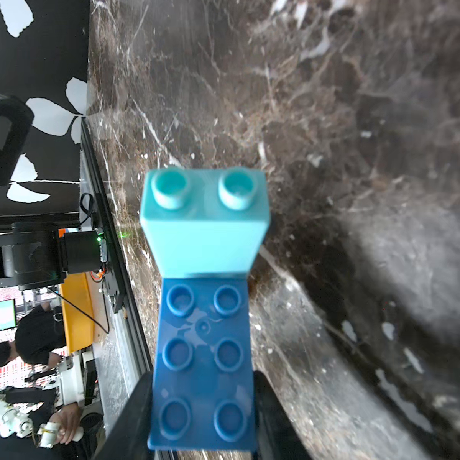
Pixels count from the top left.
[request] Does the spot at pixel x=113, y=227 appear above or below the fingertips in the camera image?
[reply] Above.
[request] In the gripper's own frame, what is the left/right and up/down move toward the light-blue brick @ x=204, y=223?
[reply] Right: 1 mm, up: 62 mm.
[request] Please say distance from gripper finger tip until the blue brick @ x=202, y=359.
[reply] 20 mm.
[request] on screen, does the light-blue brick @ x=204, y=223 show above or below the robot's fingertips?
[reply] Above.
